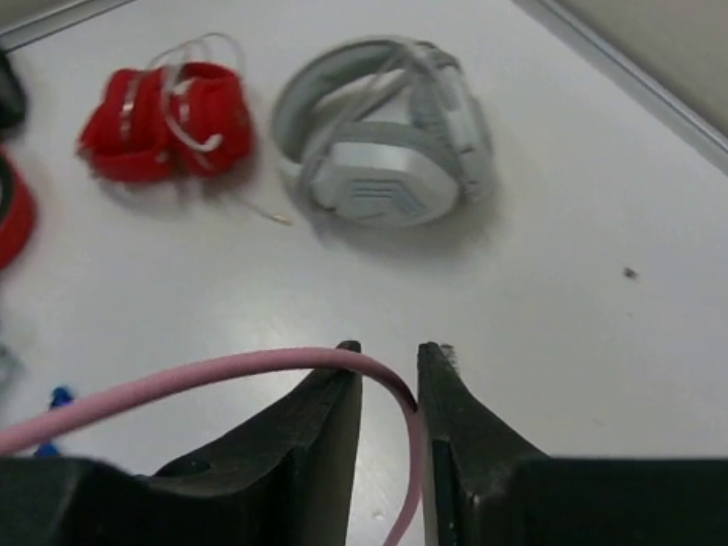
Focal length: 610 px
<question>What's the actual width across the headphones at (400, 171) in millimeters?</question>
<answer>165</answer>
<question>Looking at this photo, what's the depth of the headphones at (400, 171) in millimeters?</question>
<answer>433</answer>
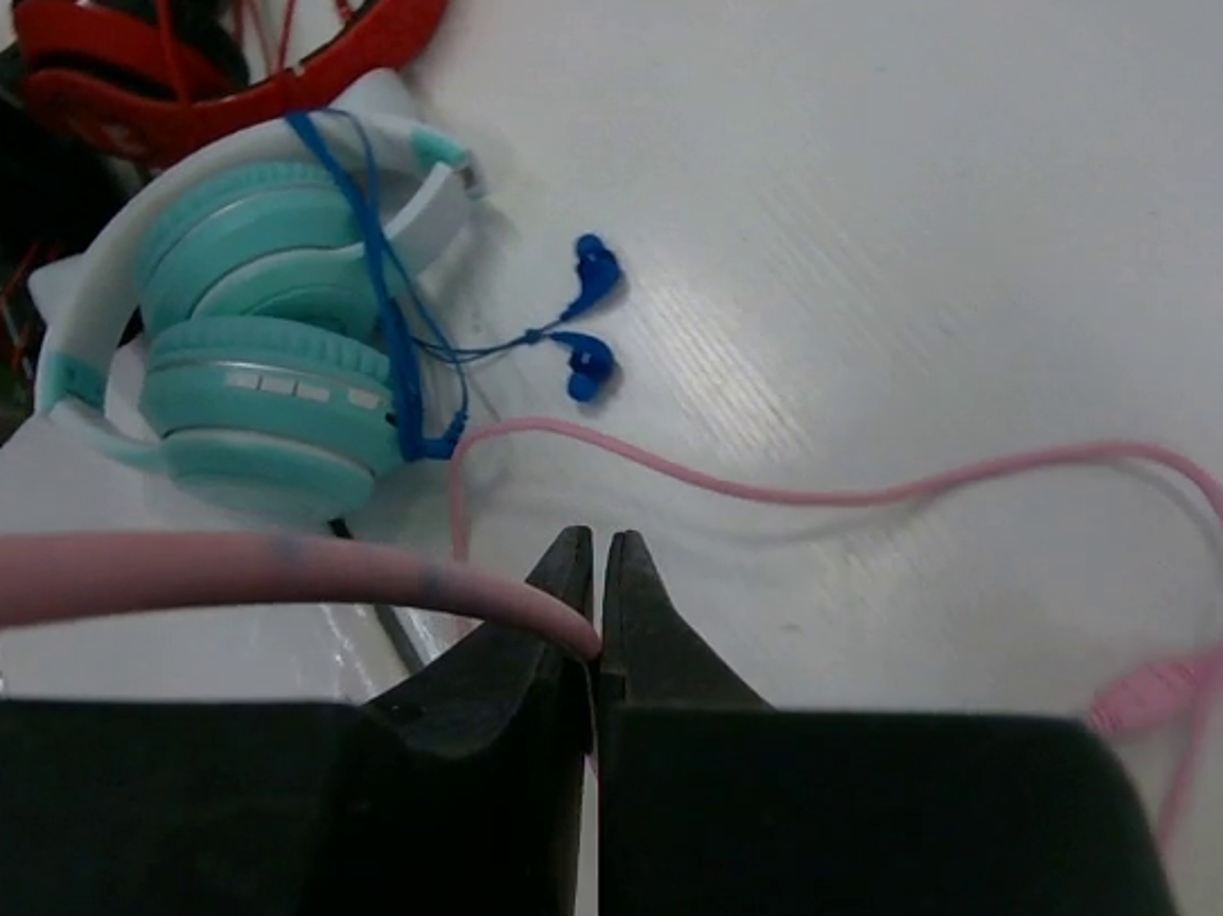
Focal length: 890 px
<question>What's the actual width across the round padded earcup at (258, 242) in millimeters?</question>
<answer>74</answer>
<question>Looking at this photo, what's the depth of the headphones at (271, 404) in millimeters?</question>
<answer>269</answer>
